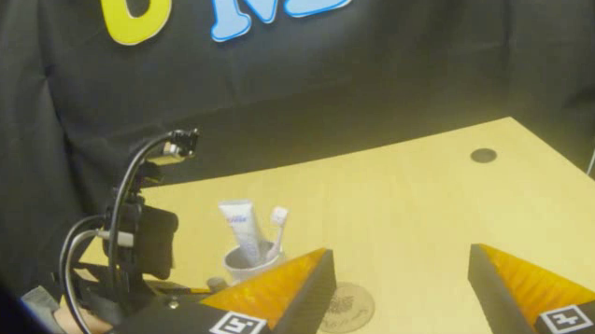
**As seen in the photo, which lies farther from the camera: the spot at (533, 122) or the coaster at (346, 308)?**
spot at (533, 122)

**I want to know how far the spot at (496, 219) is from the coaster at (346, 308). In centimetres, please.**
26.0

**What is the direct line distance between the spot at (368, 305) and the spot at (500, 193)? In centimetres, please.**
29.4

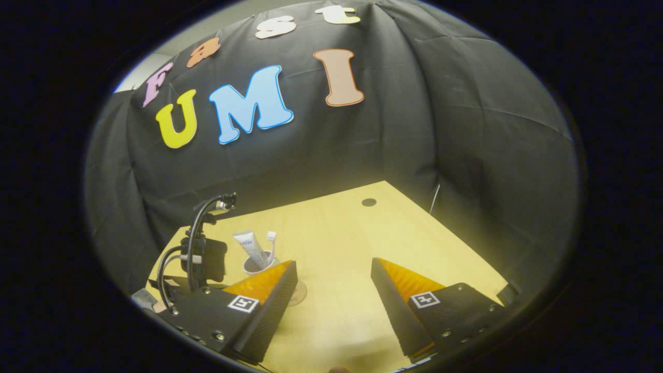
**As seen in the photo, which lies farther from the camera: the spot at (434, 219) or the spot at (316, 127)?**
spot at (316, 127)

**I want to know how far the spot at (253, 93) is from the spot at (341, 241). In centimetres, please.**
69.6

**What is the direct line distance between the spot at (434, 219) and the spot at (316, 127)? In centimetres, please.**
55.5

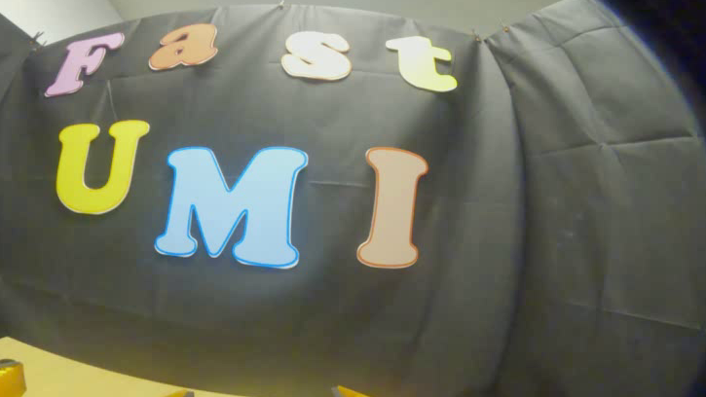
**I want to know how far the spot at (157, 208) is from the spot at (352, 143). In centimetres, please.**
51.7

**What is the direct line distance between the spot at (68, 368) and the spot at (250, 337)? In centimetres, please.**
47.9

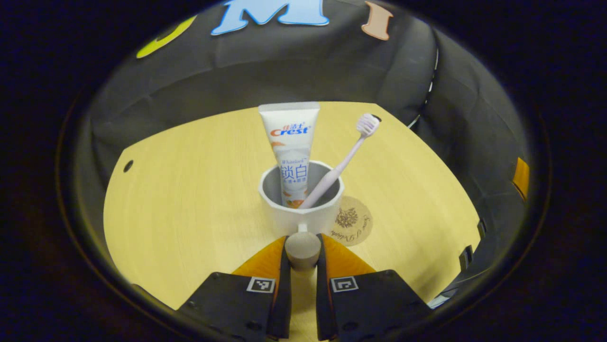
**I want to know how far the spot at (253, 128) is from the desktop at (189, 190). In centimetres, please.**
24.2

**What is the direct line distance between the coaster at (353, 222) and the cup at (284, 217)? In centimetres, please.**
15.3

